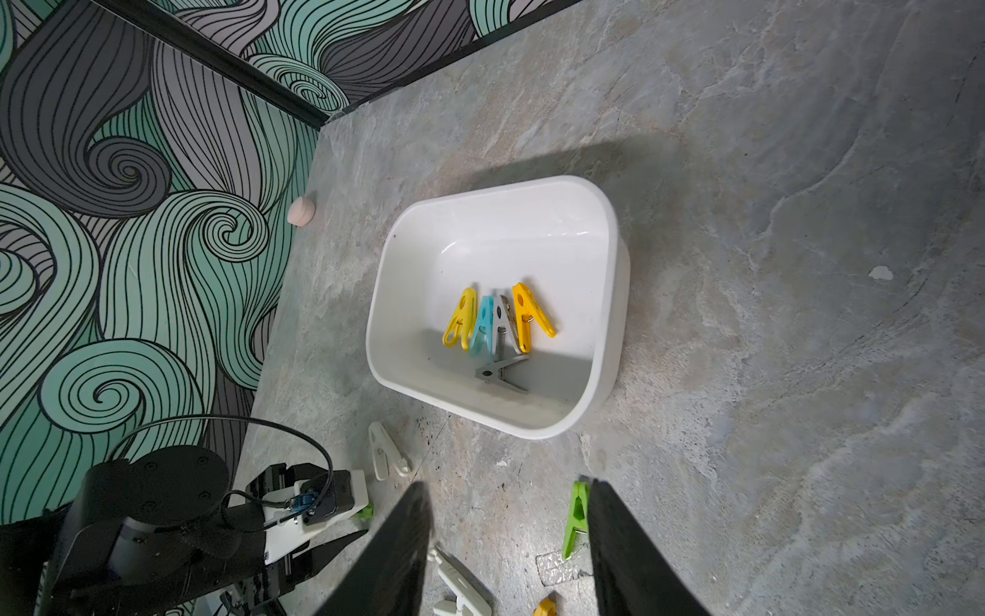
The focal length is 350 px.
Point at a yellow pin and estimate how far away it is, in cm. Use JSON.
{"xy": [463, 319], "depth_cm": 33.9}
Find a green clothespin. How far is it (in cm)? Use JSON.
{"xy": [572, 527], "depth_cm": 24.3}
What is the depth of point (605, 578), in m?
0.079
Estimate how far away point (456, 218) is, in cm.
34.0
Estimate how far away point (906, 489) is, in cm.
16.5
